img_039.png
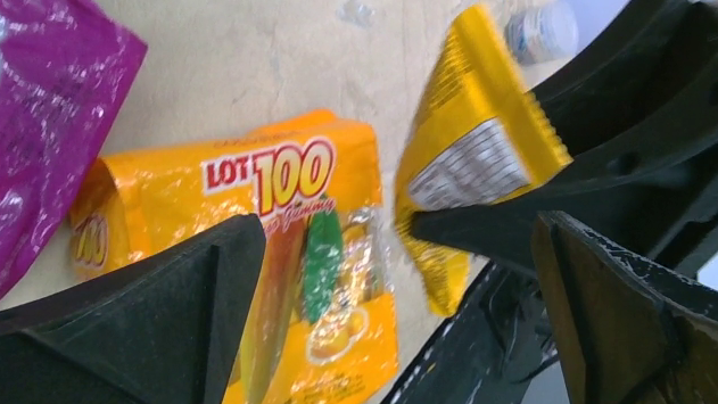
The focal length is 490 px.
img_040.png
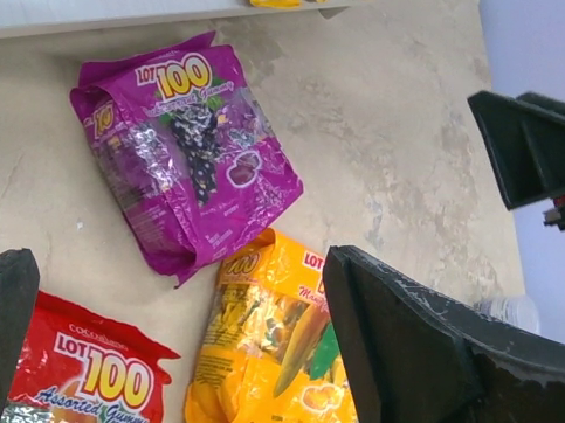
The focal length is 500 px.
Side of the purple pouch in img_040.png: left.
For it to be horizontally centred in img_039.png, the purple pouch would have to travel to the right.
